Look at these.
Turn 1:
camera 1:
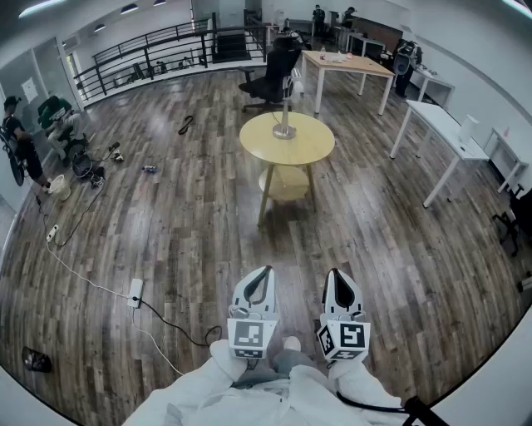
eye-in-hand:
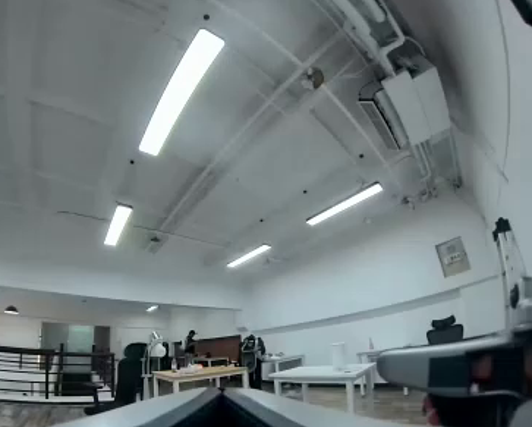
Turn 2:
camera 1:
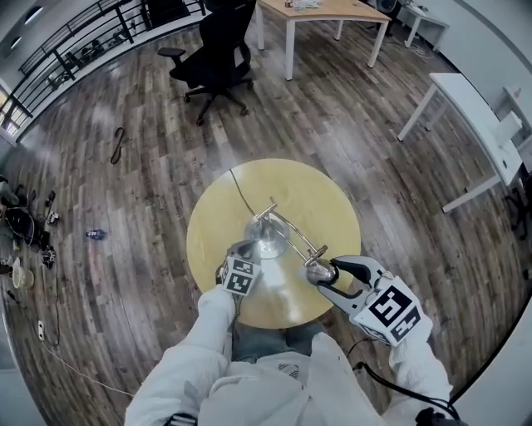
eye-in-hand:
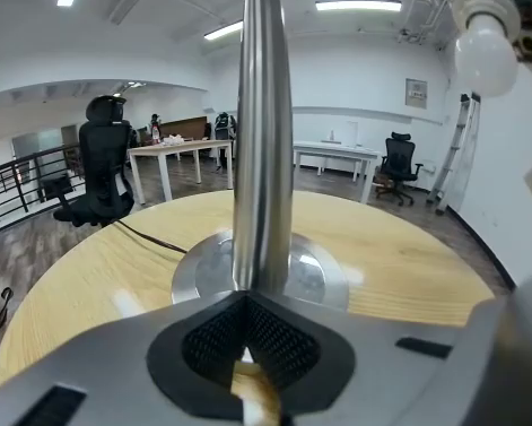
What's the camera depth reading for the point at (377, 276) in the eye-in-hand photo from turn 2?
0.18 m
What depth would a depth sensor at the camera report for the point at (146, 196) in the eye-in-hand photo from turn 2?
2.23 m
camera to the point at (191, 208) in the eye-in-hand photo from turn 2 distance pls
0.31 m
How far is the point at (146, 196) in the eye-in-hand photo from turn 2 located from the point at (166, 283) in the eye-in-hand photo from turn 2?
2.73 m
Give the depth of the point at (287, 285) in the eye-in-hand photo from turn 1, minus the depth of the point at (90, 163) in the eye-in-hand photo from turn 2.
4.74 m
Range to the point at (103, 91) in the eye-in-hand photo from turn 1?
2.20 m
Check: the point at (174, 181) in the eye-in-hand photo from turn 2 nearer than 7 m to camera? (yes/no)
Yes
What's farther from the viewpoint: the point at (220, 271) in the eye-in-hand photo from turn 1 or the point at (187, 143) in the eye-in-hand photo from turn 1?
The point at (220, 271) in the eye-in-hand photo from turn 1
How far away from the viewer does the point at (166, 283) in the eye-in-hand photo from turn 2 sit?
0.15 m
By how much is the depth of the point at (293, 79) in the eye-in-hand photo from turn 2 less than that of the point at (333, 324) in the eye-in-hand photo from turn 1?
0.94 m
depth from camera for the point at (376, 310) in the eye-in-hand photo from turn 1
3.90 m
